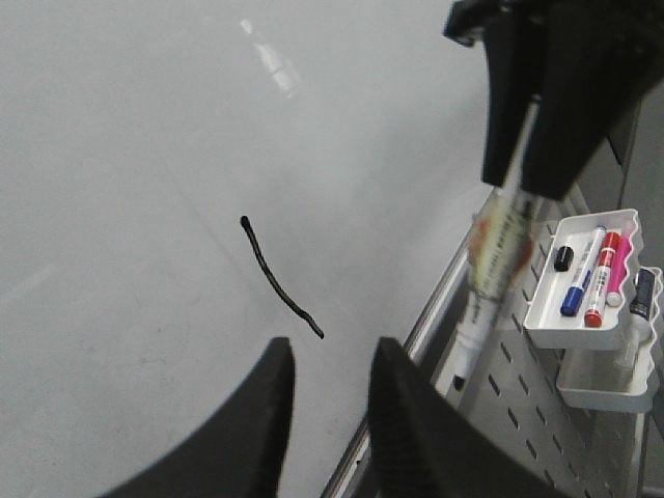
> For the white tray near (552, 331), what's the left/right correction for the gripper (meters)?
right 0.218
> Along the approach direction, how far is the white tray near (552, 331) past the fingertips (meters)?
0.333
